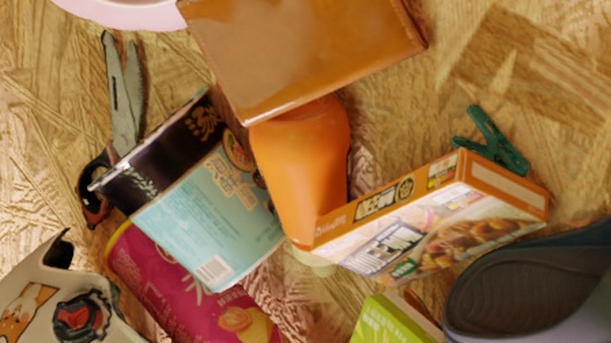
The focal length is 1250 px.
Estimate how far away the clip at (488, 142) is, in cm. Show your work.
Endpoints: (454, 136), (530, 172)
True size ≈ 5.2 cm
Size in the image = √((530 − 454)² + (172 − 136)²) = 84 px
Depth = focal length × true size / size in the image = 1250 × 5.2 / 84 = 77.4 cm
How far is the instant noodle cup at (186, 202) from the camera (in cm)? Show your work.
Endpoints: (147, 134), (258, 266)
True size ≈ 12.4 cm
Size in the image = √((258 − 147)² + (266 − 134)²) = 172 px
Depth = focal length × true size / size in the image = 1250 × 12.4 / 172 = 90.1 cm
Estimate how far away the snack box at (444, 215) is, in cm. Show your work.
Endpoints: (332, 265), (527, 176)
True size ≈ 13.7 cm
Size in the image = √((527 − 332)² + (265 − 176)²) = 214 px
Depth = focal length × true size / size in the image = 1250 × 13.7 / 214 = 80.0 cm
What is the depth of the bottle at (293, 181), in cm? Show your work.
Endpoints: (278, 116), (334, 263)
True size ≈ 10.8 cm
Size in the image = √((334 − 278)² + (263 − 116)²) = 157 px
Depth = focal length × true size / size in the image = 1250 × 10.8 / 157 = 86.0 cm
